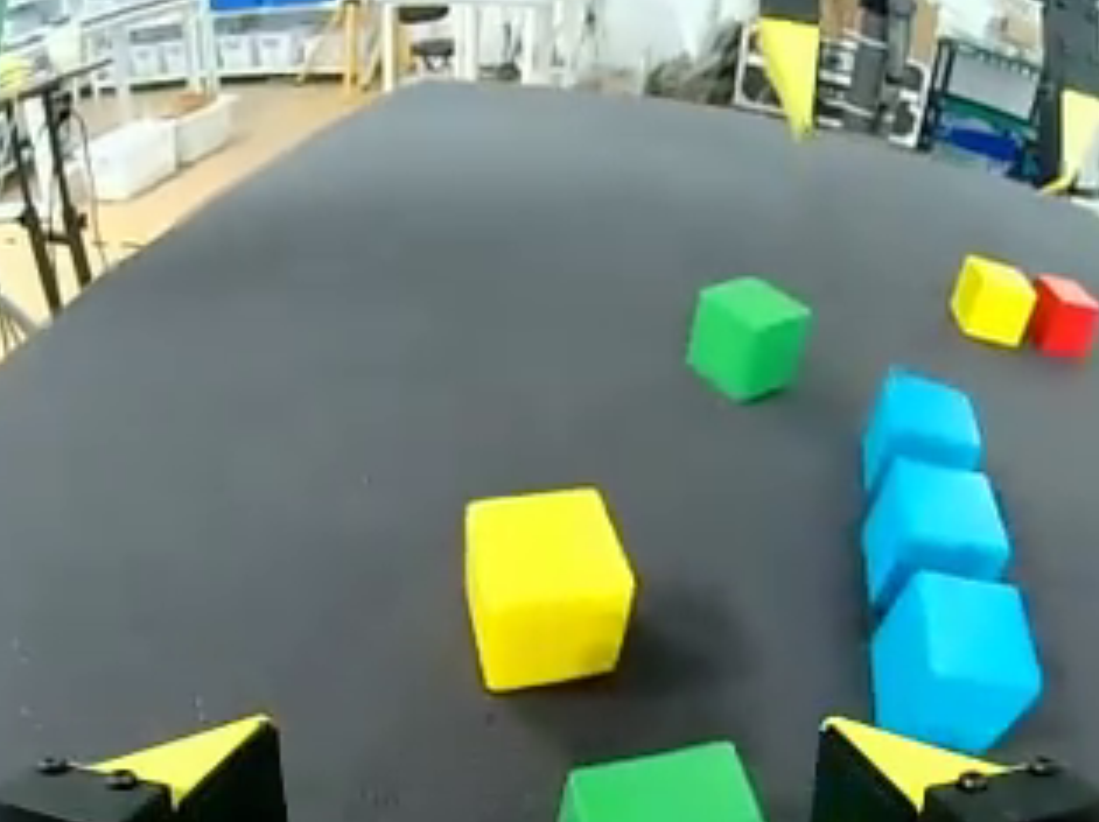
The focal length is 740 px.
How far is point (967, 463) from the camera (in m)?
0.198
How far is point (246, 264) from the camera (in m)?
0.308
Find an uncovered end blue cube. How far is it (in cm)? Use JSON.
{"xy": [953, 652], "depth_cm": 13.7}
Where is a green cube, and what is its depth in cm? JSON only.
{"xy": [750, 330], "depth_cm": 23.5}
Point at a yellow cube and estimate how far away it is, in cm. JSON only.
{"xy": [547, 568], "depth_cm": 14.6}
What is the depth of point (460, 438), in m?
0.225
